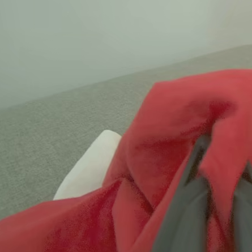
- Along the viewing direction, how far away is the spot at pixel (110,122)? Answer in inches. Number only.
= 12.9
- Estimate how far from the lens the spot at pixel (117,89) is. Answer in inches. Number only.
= 15.7
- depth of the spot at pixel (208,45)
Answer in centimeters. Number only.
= 68.0
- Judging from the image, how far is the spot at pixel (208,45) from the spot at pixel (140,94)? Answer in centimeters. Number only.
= 38.9
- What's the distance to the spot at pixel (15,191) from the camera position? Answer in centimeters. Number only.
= 24.6
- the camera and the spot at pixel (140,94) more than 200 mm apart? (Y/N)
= Y
